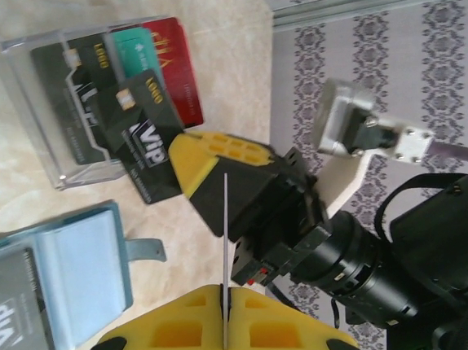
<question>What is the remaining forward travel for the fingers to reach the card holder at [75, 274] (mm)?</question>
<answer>124</answer>
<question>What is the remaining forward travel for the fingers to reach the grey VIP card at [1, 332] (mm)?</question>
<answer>67</answer>
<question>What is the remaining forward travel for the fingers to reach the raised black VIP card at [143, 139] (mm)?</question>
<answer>134</answer>
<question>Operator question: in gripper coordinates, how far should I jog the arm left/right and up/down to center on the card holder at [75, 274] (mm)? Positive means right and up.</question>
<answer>[-118, -99]</answer>
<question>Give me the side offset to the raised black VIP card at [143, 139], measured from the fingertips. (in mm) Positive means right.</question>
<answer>-54</answer>
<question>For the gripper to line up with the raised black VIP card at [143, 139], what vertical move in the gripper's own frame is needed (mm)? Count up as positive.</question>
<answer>8</answer>
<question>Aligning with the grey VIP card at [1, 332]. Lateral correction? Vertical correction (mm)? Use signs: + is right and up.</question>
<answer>[-139, -95]</answer>
